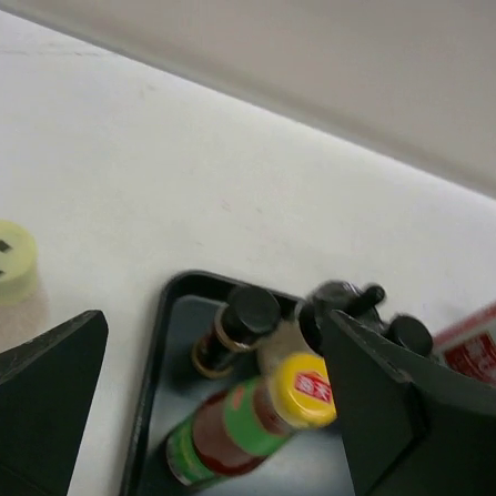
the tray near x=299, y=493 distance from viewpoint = 14.2 inches.
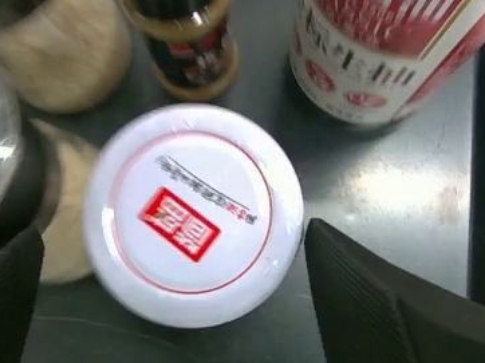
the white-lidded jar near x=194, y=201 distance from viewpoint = 5.6 inches.
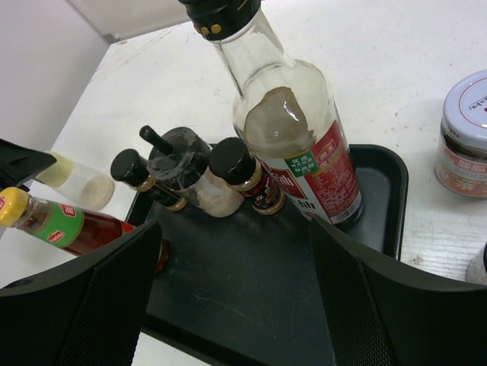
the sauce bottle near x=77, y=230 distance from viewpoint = 11.1 inches.
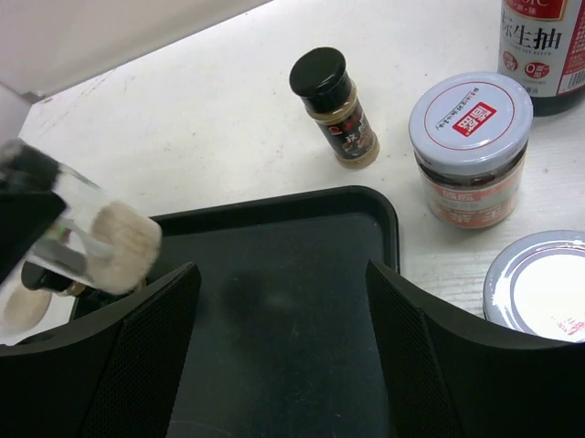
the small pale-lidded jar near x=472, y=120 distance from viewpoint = 7.5 inches.
